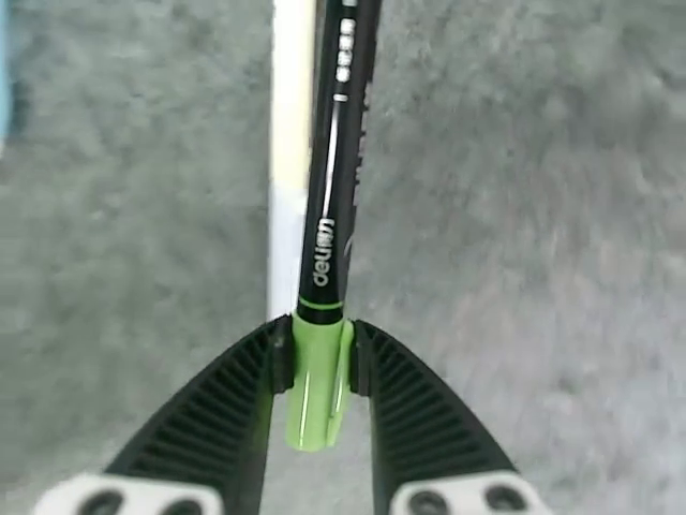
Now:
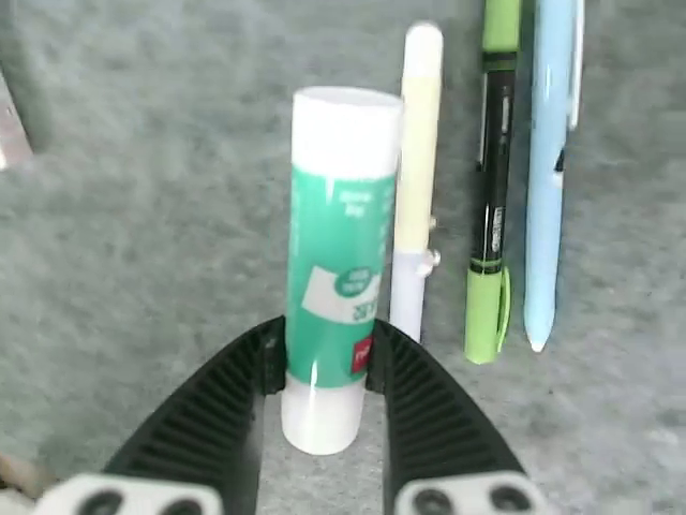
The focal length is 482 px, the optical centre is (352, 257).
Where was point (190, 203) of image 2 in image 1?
[28, 127]
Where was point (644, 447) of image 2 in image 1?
[541, 418]
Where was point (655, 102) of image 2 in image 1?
[531, 37]
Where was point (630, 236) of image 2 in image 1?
[514, 183]
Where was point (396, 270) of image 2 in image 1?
[270, 213]
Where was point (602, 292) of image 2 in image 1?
[489, 244]
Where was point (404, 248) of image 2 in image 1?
[278, 186]
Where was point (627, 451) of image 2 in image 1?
[524, 422]
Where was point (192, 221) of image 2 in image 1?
[31, 150]
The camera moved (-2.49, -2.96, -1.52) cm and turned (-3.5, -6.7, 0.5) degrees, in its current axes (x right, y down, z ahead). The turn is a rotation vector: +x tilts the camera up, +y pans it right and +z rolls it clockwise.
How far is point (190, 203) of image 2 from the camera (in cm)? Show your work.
In image 1: (28, 127)
Lens distortion: small
Without the rotation = (28, 127) rotated by (3.5, 6.7, -0.5) degrees = (98, 107)
Shift in y = 107 - 203 = -96 px
Pixels from centre = 107 - 257 = -150 px
Depth = (focal length * move down - pixels from centre * move ahead) / shift = (482 * (-2.96) - (-150) * (-1.52)) / (-96) = (-1426.72 - 228) / (-96) = -1654.72 / (-96) = 17.2 cm
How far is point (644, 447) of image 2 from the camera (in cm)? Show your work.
In image 1: (541, 418)
Lens distortion: small
Without the rotation = (541, 418) rotated by (3.5, 6.7, -0.5) degrees = (606, 392)
Shift in y = 392 - 447 = -55 px
Pixels from centre = 392 - 257 = 135 px
Depth = (focal length * move down - pixels from centre * move ahead) / shift = (482 * (-2.96) - 135 * (-1.52)) / (-55) = (-1426.72 - (-205.2)) / (-55) = -1221.52 / (-55) = 22.2 cm
